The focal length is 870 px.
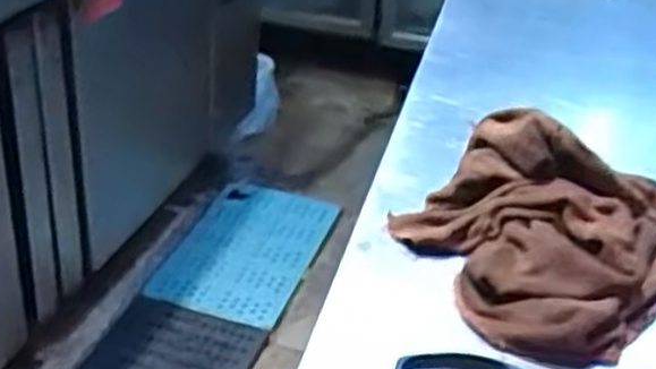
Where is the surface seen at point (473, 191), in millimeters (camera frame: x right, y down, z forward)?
(103, 6, 626)

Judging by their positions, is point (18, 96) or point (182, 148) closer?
point (18, 96)

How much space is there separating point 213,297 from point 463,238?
117.5 centimetres

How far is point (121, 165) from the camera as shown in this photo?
1831 mm

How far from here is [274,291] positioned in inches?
67.96

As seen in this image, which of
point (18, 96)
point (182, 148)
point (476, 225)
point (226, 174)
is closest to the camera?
point (476, 225)

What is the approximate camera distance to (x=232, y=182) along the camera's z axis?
2.03 meters

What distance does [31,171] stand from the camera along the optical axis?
1.27m

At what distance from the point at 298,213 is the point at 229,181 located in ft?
0.69

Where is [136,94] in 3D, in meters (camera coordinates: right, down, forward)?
(-0.395, -0.186, 1.774)

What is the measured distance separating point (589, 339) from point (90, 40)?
1.36 metres

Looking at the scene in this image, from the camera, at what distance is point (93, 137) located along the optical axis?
1792 millimetres

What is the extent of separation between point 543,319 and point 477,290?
45 mm

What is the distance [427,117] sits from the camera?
79.4 centimetres

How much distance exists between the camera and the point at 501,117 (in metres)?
0.67

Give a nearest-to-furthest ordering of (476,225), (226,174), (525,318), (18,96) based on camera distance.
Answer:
(525,318), (476,225), (18,96), (226,174)

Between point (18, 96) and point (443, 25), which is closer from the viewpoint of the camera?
point (443, 25)

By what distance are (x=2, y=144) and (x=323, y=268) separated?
0.85m

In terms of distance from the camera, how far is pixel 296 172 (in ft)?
7.21

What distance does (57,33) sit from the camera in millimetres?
1240

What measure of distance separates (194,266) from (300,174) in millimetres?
487

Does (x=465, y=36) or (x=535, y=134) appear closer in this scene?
(x=535, y=134)

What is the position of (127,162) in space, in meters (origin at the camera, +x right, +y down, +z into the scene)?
(-0.428, -0.047, 1.832)
